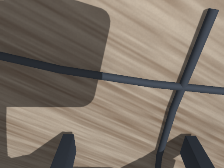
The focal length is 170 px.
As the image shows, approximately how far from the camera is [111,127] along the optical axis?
98mm

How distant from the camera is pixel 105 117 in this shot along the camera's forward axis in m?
0.094

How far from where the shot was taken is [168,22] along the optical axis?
0.069 metres

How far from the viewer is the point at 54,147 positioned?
0.352 feet

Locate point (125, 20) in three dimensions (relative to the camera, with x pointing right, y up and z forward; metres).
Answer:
(0.005, 0.025, 0.068)

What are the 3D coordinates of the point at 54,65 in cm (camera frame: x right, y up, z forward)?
(-2.5, 0.8, 7.6)

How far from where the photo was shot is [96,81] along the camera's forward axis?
8.3 centimetres

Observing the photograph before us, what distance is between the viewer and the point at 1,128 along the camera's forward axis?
0.100 meters

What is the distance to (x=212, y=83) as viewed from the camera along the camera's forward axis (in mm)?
82

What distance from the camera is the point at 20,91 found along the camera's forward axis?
0.087m

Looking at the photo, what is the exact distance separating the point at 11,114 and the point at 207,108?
104mm

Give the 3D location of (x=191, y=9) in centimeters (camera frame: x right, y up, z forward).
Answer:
(3.0, 2.8, 6.6)

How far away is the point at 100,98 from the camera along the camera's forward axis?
0.289 feet
